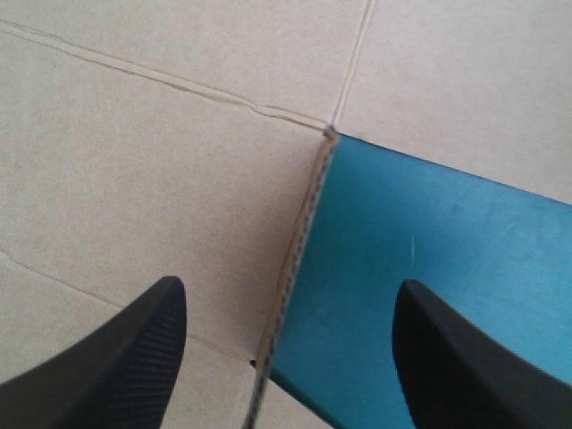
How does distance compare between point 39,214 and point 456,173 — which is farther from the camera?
point 39,214

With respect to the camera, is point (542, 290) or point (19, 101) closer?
point (542, 290)

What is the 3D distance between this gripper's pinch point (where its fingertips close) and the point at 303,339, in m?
0.065

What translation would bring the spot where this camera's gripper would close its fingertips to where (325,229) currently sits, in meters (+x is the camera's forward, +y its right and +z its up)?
(0.053, 0.015, 0.018)

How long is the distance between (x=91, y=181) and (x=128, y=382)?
0.424 ft

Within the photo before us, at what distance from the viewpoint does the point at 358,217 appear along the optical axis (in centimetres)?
17.2

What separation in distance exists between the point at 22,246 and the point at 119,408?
15.3 cm

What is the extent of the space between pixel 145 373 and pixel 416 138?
0.399 feet

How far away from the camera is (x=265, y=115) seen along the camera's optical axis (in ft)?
0.577

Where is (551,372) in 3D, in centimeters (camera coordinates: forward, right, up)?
(16.3, 9.8, -6.6)

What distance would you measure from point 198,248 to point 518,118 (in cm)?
13.2

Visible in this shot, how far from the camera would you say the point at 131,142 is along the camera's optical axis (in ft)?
0.615

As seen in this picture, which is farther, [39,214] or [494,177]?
[39,214]

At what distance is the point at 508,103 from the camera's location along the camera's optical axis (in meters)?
0.159

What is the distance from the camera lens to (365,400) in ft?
0.583

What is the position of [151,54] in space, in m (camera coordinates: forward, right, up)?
(0.183, -0.055, 0.058)

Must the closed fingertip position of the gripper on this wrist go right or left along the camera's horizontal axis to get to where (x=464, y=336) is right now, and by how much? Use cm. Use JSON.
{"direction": "right", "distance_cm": 3.5}

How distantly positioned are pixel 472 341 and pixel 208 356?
129 mm

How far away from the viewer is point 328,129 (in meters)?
0.172

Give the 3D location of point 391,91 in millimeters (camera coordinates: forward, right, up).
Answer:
(166, 40, 38)

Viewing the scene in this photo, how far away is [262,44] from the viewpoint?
17.4 cm

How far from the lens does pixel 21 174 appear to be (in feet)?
0.652

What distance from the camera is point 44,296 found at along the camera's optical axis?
0.662 feet

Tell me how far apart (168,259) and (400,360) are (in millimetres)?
110

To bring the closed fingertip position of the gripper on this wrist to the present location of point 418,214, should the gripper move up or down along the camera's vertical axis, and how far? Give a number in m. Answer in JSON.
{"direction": "up", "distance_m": 0.024}
